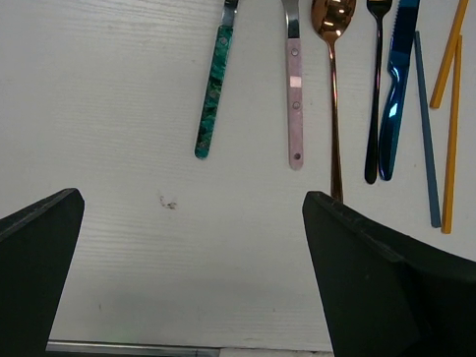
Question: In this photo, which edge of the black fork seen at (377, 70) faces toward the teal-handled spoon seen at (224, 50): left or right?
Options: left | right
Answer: left

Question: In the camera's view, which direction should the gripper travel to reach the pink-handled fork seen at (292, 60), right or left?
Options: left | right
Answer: right

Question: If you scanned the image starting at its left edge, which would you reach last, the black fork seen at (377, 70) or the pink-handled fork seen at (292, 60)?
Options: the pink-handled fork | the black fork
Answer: the black fork

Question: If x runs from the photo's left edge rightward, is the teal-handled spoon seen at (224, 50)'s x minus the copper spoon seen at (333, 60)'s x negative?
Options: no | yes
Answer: yes

